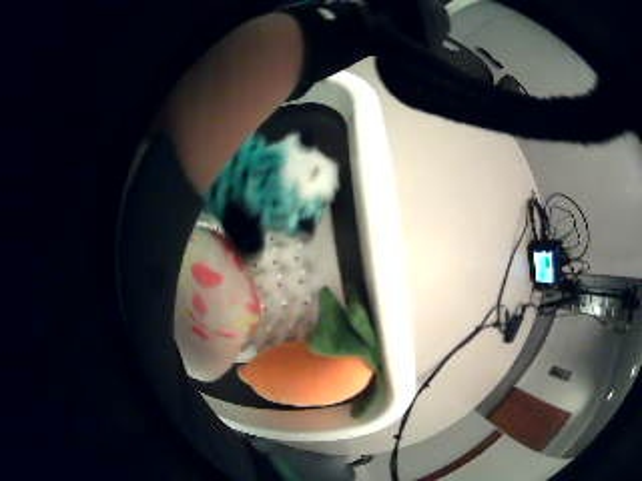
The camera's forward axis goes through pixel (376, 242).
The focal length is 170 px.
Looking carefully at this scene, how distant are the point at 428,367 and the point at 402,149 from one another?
1.338 ft

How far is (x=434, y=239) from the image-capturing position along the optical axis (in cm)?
25.6

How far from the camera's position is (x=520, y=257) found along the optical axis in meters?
0.333

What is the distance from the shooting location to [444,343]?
260 millimetres

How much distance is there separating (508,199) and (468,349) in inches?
14.80

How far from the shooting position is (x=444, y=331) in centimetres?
25.9

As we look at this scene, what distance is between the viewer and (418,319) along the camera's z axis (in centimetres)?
24.6

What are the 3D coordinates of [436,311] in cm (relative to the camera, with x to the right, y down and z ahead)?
(10.3, 11.9, 25.4)

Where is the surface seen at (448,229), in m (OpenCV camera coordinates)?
(0.123, -0.022, 0.264)

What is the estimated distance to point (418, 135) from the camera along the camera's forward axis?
0.254m

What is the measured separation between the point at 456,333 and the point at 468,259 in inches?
5.88

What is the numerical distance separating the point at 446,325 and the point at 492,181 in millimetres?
331

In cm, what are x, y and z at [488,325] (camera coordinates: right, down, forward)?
(26.2, 19.5, 29.2)

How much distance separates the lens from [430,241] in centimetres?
25.4

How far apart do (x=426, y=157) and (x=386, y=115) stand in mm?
109

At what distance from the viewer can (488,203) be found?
0.295m

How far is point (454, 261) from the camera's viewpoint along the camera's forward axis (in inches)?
10.48

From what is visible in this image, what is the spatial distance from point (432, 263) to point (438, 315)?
3.76 inches
